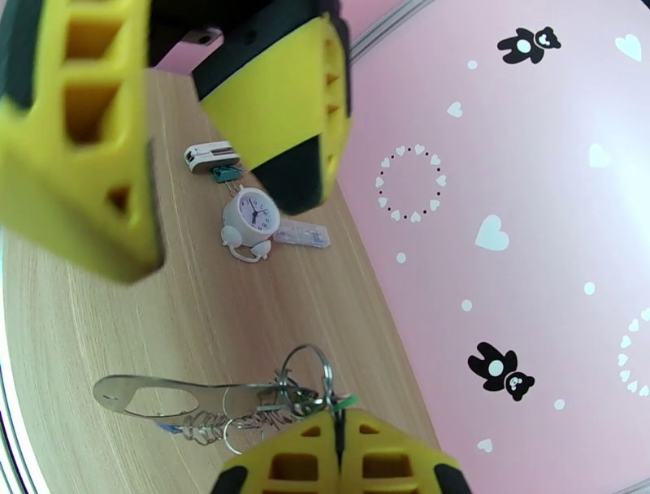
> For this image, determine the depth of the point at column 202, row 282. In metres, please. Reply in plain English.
The point at column 202, row 282 sits about 0.443 metres away.
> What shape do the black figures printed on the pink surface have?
Teddy bears
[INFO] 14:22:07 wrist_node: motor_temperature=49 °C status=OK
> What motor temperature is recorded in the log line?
The recorded motor temperature is 49 °C.
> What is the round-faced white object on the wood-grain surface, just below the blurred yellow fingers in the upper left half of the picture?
It is a small white alarm clock.
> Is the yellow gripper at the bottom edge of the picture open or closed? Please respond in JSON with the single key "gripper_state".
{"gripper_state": "closed"}
